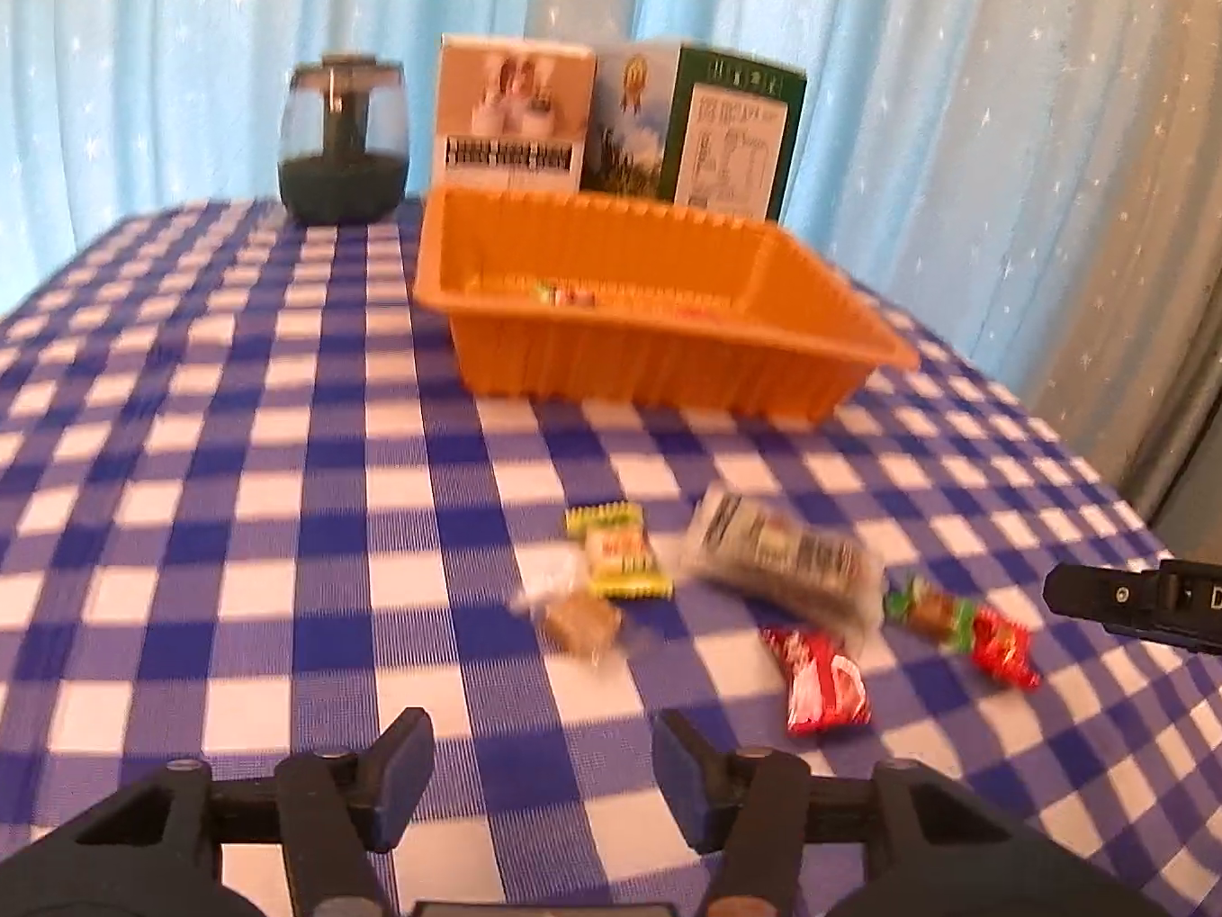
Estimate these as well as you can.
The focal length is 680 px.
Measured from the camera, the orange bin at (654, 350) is 32.2 cm away.
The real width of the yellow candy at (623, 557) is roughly 2.8 cm.
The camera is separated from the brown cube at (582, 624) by 22.8 cm.
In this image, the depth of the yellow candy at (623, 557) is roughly 25.4 cm.
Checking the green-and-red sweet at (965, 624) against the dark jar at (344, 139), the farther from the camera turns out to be the dark jar.
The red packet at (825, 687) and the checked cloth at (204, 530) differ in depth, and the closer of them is the red packet.
